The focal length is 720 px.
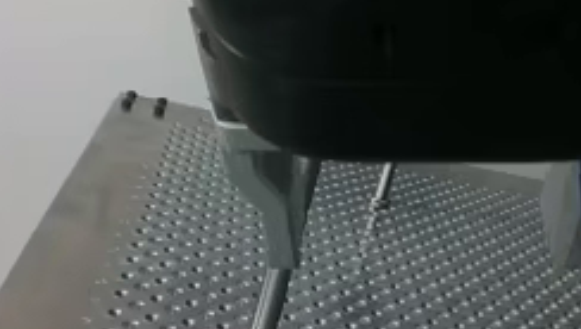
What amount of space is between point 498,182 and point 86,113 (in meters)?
0.740

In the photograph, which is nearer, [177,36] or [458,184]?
[458,184]

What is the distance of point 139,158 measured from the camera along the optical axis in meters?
0.626

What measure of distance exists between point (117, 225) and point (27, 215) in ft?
2.888

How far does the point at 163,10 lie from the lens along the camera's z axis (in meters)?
1.191

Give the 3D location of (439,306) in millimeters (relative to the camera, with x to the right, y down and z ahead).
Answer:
(105, 101, 501)

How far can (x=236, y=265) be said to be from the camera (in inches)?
19.47

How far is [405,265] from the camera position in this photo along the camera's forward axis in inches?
21.57

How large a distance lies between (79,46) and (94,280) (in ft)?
2.733

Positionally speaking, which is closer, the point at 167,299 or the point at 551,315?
the point at 167,299

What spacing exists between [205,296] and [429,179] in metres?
0.350

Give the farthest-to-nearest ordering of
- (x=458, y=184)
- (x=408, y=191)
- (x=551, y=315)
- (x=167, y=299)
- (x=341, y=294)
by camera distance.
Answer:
(x=458, y=184)
(x=408, y=191)
(x=551, y=315)
(x=341, y=294)
(x=167, y=299)

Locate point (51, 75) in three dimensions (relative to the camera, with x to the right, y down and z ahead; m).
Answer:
(-0.378, -0.140, 1.227)

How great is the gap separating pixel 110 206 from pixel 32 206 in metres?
0.843

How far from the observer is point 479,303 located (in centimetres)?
51.6

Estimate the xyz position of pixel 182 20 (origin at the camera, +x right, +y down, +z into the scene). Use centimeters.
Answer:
(-16.9, -22.7, 119.6)

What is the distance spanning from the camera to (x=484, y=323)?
0.493 meters

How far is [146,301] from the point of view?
17.14 inches

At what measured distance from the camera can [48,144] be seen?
4.170ft

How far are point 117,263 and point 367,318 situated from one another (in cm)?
16.3

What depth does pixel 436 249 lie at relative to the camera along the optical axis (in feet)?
1.927

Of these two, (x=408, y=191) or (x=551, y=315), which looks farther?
(x=408, y=191)

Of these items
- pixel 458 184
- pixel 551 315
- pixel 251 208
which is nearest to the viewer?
pixel 551 315
